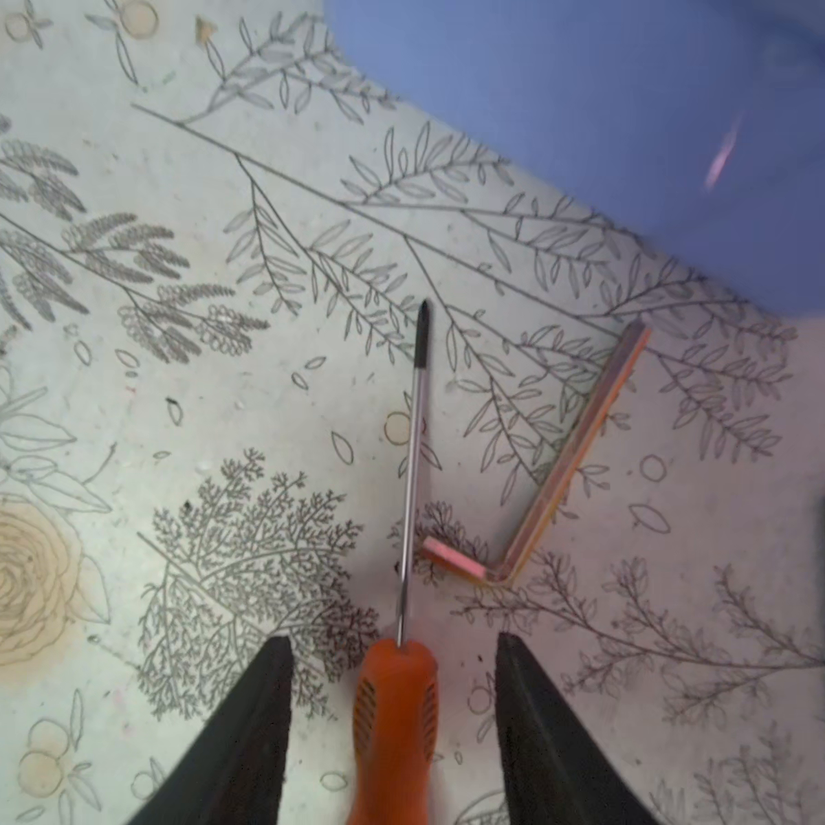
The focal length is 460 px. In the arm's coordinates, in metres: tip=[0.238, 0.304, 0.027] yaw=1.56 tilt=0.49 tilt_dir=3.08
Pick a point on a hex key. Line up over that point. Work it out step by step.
Hex key: pixel (554, 485)
Going straight down, the gripper lands at: (387, 642)
Gap right in the picture ~ 0.039 m
Gap up in the picture ~ 0.032 m
Picture right, in the arm's axes = (cos(yaw), sin(yaw)) = (cos(1.56), sin(1.56)) = (0.011, 1.000)
Picture up, in the arm's axes = (-sin(yaw), cos(yaw)) = (-1.000, 0.011)
Move = gap right * picture right + gap up * picture up = 0.039 * (0.011, 1.000) + 0.032 * (-1.000, 0.011) = (-0.032, 0.039) m
Target = tip + move = (0.238, 0.304) + (-0.032, 0.039) = (0.206, 0.343) m
Length of the move = sqrt((-0.032)**2 + 0.039**2) = 0.050 m
Lined up already (within 0.02 m)? 0.050 >= 0.02, so no
